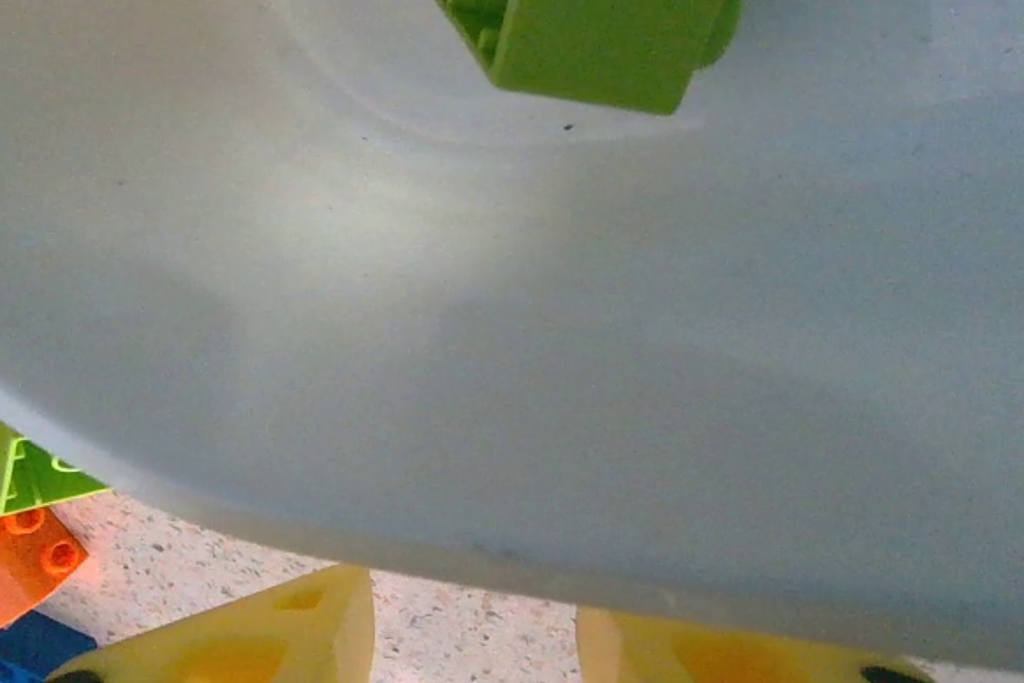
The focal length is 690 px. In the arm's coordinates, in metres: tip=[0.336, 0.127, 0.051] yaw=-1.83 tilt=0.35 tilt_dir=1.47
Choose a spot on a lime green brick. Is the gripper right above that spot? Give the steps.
Lime green brick: pixel (593, 0)
Spot straight below the gripper: (548, 425)
Gap right in the image ≈ 0.010 m
Gap up in the image ≈ 0.072 m
Image right, in the arm's axes = (cos(yaw), sin(yaw)) = (cos(-1.83), sin(-1.83)) = (-0.256, -0.967)
Image up, in the arm's axes = (-sin(yaw), cos(yaw)) = (0.967, -0.256)
Move = gap right * image right + gap up * image up = 0.010 * (-0.256, -0.967) + 0.072 * (0.967, -0.256) = (0.067, -0.028) m
Target = tip + move = (0.336, 0.127) + (0.067, -0.028) = (0.403, 0.099) m
Length of the move = sqrt(0.067^2 + (-0.028)^2) = 0.073 m
Lined up (within 0.02 m)? 0.073 >= 0.02, so no
